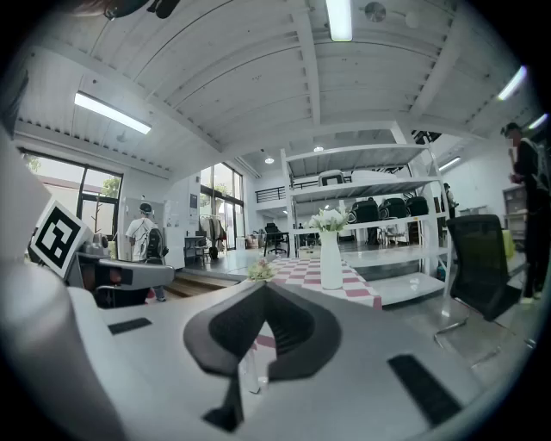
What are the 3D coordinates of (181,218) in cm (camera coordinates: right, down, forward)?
(-252.2, -3.3, 334.0)

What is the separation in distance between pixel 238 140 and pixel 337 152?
6.343ft

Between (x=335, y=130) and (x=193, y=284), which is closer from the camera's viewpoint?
(x=335, y=130)

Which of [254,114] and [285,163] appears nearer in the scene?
[285,163]

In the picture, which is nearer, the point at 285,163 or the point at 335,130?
the point at 285,163

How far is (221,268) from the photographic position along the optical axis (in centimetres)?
279.7

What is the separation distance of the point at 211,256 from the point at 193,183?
2.47 meters

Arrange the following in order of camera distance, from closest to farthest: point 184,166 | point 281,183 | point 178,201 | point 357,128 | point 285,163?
1. point 285,163
2. point 357,128
3. point 184,166
4. point 178,201
5. point 281,183

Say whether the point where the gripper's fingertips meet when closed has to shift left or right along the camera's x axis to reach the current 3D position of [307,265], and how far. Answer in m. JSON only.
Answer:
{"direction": "right", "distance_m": 0.287}

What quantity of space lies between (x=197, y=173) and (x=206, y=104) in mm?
3042

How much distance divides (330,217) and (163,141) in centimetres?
308.9

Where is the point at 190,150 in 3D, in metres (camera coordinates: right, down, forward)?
(-1.667, -1.478, 2.343)

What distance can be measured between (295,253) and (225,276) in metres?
1.64

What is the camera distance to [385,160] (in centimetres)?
140.3

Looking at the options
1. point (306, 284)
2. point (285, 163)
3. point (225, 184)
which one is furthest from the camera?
point (225, 184)

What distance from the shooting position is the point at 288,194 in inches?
55.23

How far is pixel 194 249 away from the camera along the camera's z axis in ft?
11.69

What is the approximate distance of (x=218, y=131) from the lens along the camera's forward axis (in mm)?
2040

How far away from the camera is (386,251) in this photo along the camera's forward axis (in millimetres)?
1349

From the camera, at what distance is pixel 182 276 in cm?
232.8

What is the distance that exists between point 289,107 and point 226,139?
134.6cm

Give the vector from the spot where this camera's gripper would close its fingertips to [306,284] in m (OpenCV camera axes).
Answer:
(0.180, 0.252, 0.452)

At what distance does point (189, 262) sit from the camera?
3281mm

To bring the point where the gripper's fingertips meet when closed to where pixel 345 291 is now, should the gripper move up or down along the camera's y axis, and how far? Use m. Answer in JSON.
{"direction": "down", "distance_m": 0.230}

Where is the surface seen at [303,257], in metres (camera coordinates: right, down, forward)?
(0.355, 0.387, 1.285)

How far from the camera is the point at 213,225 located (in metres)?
4.32

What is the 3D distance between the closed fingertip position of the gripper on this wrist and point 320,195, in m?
1.66
